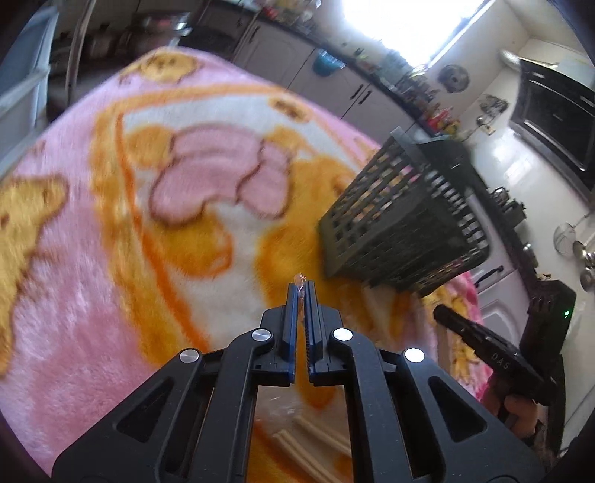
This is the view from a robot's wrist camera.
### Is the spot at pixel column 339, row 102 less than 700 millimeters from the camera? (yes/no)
no

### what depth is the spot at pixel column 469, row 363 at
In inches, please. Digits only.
10.1

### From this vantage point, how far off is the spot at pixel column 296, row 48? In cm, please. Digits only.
103.8

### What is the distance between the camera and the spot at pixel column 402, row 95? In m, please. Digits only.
1.469

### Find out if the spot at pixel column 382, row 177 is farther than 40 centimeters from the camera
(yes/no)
no

